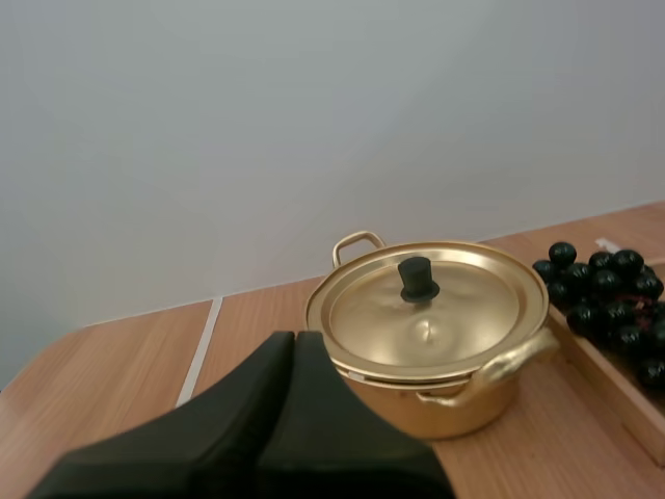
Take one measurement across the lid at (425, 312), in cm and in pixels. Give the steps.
Actual size ≈ 16.4 cm
Edges: (309, 300), (541, 324)
Apparent size = √((541 − 309)² + (324 − 300)²) = 233 px
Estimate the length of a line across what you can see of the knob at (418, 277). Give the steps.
Actual size ≈ 3.2 cm
Edges: (416, 256), (421, 302)
Apparent size = √((421 − 416)² + (302 − 256)²) = 46 px
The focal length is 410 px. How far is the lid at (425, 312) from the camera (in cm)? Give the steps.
Distance from the camera = focal length × actual size / apparent size = 410 × 16.4 / 233 = 28.9 cm
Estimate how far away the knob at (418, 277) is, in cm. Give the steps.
Distance from the camera = focal length × actual size / apparent size = 410 × 3.2 / 46 = 28.5 cm
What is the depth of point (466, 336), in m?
0.248
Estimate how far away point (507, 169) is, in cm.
46.8
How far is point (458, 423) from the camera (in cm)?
25.4
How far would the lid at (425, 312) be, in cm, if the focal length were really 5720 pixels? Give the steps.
Distance from the camera = focal length × actual size / apparent size = 5720 × 16.4 / 233 = 402.6 cm
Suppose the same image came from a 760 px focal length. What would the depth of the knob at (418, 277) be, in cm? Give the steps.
Distance from the camera = focal length × actual size / apparent size = 760 × 3.2 / 46 = 52.9 cm
